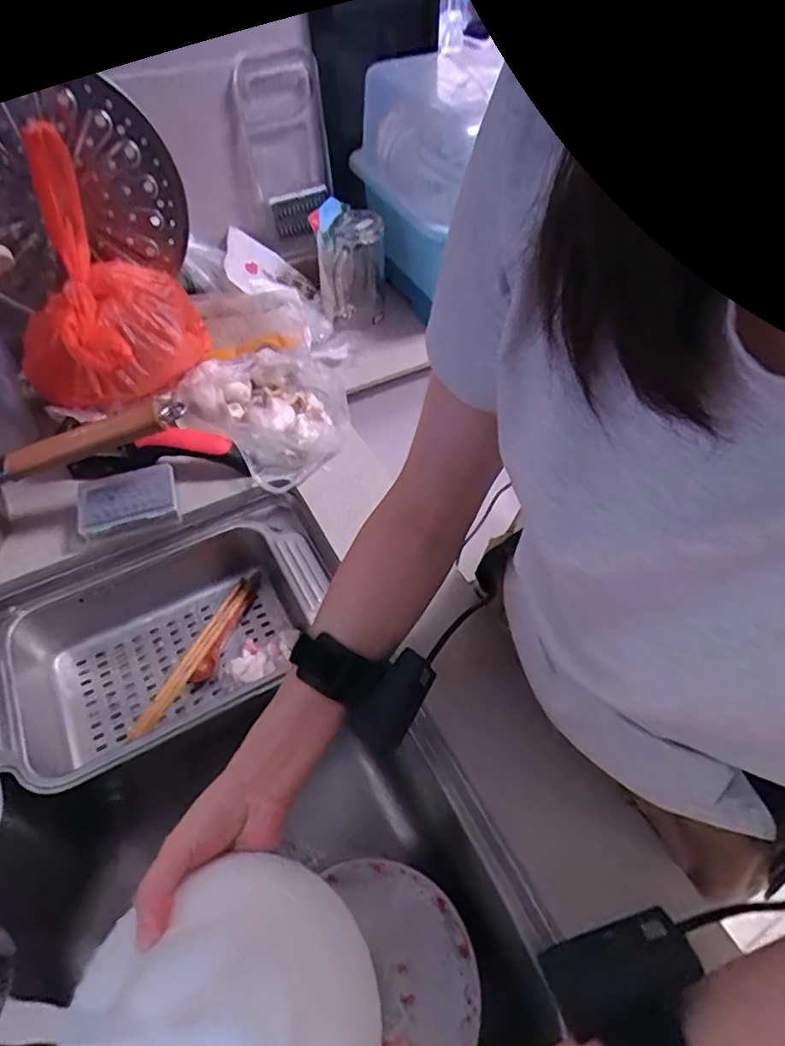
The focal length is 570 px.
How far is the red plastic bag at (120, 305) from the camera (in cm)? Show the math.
Endpoints: (23, 129), (207, 358)
Actual size ≈ 30.9 cm
Apparent size = √((207 - 23)² + (358 - 129)²) = 294 px
Depth = focal length · actual size / apparent size = 570 · 30.9 / 294 = 59.9 cm
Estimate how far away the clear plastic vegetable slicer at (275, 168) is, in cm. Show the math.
Endpoints: (268, 49), (297, 265)
Actual size ≈ 29.0 cm
Apparent size = √((297 - 268)² + (265 - 49)²) = 218 px
Depth = focal length · actual size / apparent size = 570 · 29.0 / 218 = 75.8 cm
